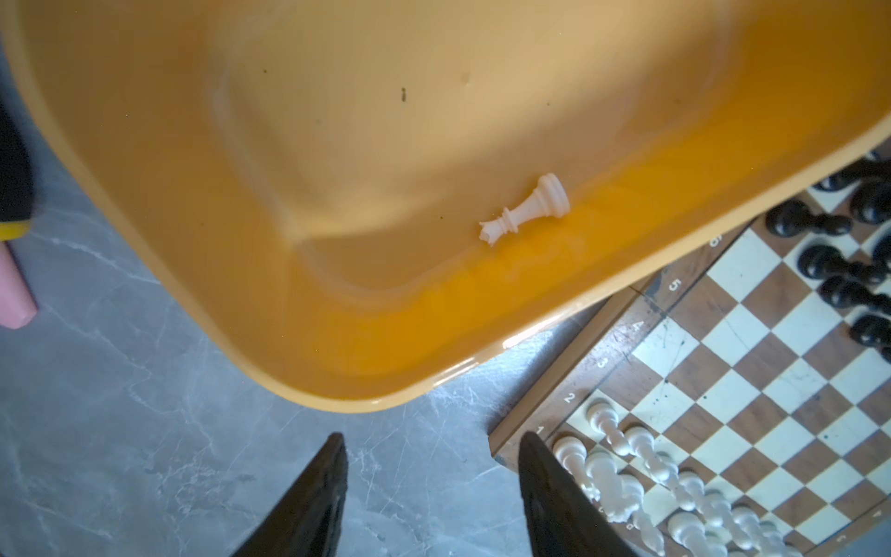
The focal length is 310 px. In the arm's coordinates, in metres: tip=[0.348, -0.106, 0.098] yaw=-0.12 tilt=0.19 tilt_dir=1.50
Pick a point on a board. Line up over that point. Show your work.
Board: at (540, 409)
Where the gripper would land: (432, 325)
Error right in the image ≈ 0.060 m
Error up in the image ≈ -0.042 m
Image right, in the arm's axes = (cos(yaw), sin(yaw)) = (cos(-0.12), sin(-0.12)) = (0.993, -0.120)
Image up, in the arm's axes = (-sin(yaw), cos(yaw)) = (0.120, 0.993)
Move = error right · image right + error up · image up = 0.060 · (0.993, -0.120) + (-0.042) · (0.120, 0.993) = (0.055, -0.049) m
Goal = tip + move = (0.348, -0.106) + (0.055, -0.049) = (0.403, -0.155) m
Length of the move = √(0.055² + (-0.049)²) = 0.074 m
Lined up already (within 0.02 m)? 0.074 ≥ 0.02, so no
